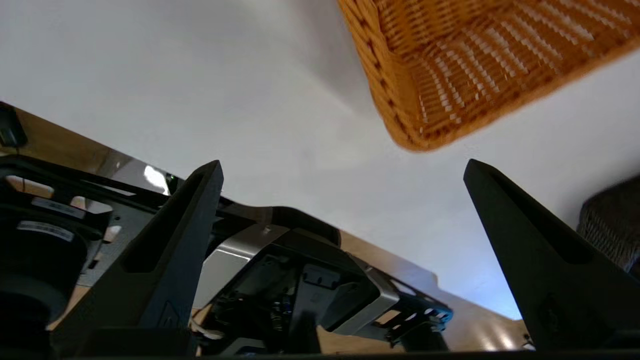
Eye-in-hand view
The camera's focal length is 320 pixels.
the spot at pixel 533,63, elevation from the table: 6.7 cm
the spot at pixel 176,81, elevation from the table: 0.0 cm
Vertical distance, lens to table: 25.4 cm
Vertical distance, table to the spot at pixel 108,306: 21.2 cm
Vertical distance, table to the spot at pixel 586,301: 23.2 cm
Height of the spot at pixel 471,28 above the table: 1.6 cm
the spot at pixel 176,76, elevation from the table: 0.0 cm
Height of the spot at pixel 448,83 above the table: 5.2 cm
